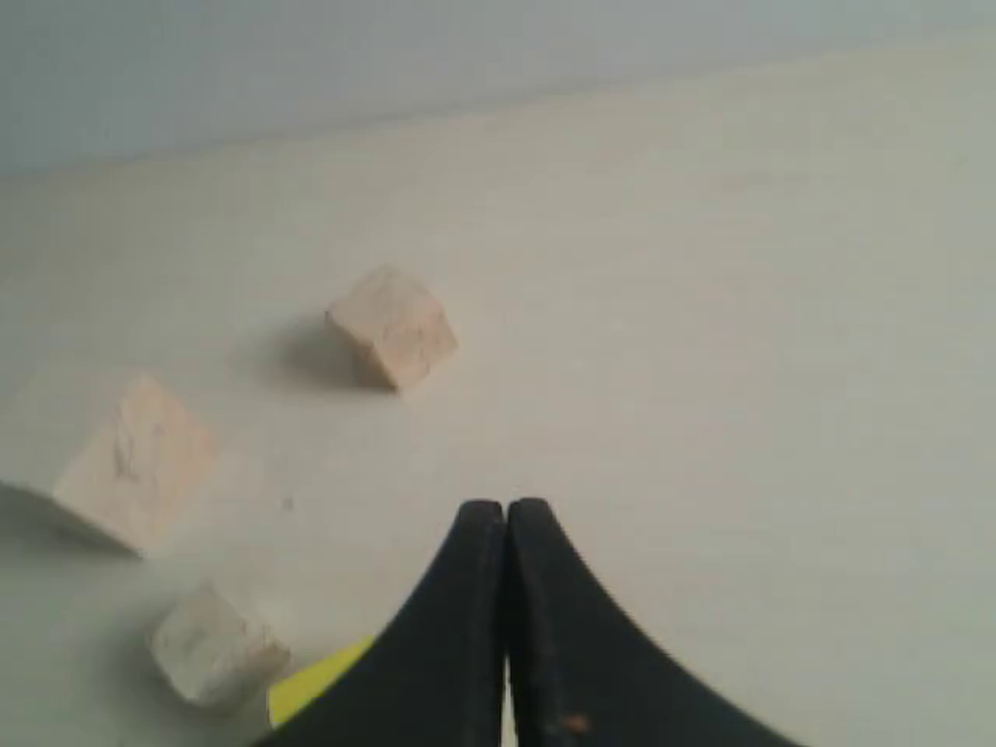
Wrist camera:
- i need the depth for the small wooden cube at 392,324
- 423mm
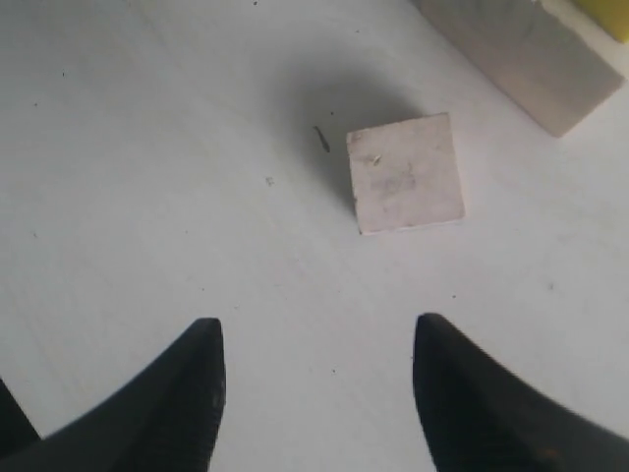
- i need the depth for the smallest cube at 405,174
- 179mm
